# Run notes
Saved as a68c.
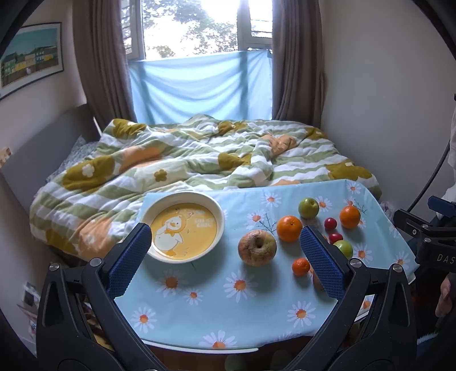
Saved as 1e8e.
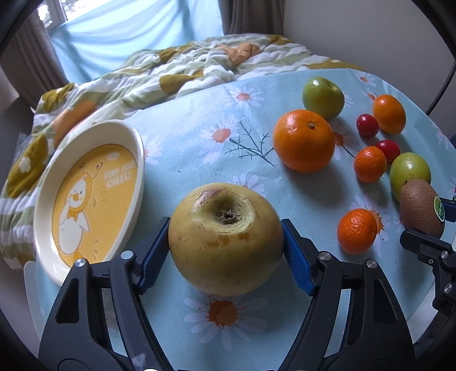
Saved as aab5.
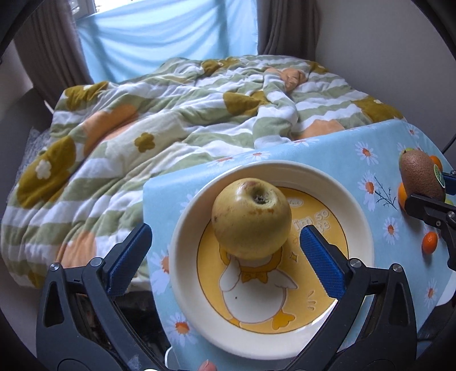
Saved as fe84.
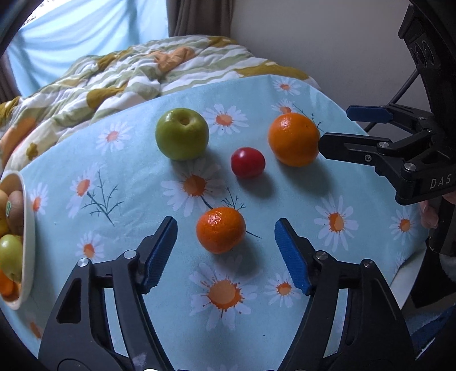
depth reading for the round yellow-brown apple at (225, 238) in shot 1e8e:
7.6 centimeters
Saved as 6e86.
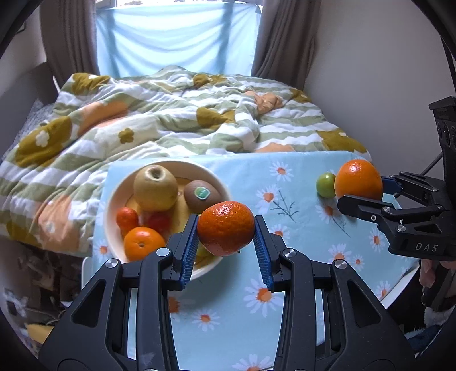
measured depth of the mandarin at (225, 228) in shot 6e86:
9.6 centimeters
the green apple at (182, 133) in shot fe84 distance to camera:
14.3 centimeters
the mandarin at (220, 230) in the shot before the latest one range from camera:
11.7 centimeters
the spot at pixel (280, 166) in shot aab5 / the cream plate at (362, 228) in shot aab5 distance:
11.6 centimeters
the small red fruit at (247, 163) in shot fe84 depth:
15.9 centimeters
